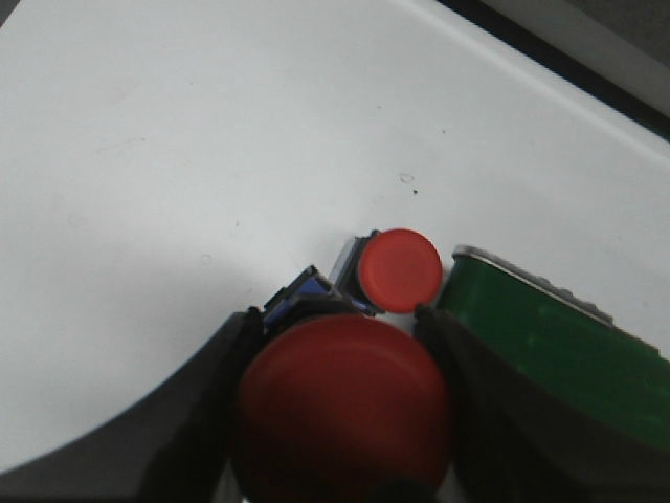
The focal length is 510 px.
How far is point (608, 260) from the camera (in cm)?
33.6
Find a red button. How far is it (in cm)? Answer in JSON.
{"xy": [399, 264], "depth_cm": 22.3}
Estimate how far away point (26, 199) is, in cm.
26.2
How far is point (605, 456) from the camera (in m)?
0.066
